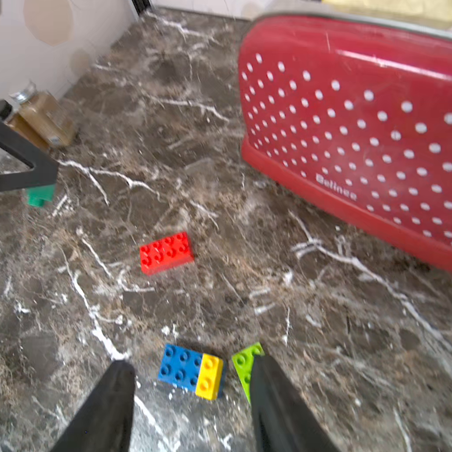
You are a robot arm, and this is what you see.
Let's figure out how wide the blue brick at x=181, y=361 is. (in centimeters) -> 4.0 cm
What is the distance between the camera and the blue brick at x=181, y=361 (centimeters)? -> 29.8 cm
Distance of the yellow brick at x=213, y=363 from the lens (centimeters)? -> 28.3 cm
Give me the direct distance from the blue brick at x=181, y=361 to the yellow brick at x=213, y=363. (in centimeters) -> 3.5 cm
